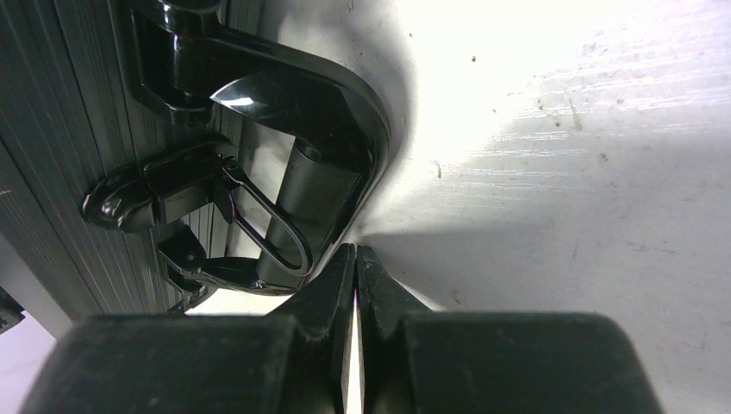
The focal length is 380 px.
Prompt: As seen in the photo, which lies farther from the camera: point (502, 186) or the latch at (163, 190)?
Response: That would be the latch at (163, 190).

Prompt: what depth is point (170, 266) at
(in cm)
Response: 17.9 cm from the camera.

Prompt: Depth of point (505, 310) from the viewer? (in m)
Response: The camera is 0.120 m from point (505, 310).

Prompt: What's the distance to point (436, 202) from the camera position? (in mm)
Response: About 115 mm.

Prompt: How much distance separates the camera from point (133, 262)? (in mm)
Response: Depth: 162 mm.

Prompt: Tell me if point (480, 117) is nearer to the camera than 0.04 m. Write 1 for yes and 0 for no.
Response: 0

